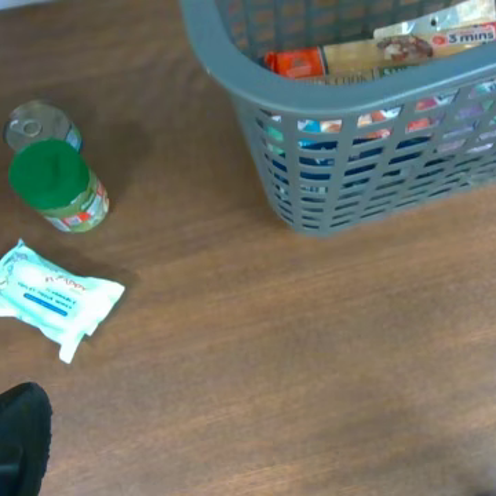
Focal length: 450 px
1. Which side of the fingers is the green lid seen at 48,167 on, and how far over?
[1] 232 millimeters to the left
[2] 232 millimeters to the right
1
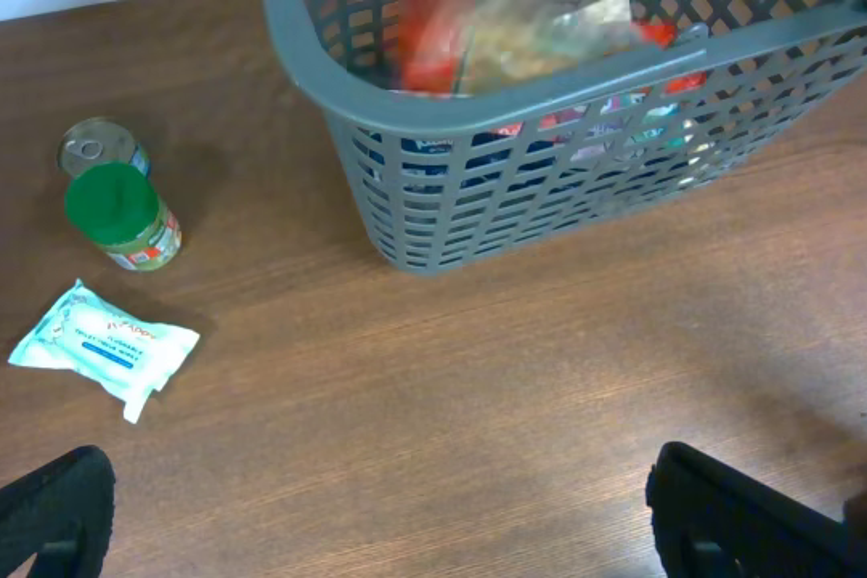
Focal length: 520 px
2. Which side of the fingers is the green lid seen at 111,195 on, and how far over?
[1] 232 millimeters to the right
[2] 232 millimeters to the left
2
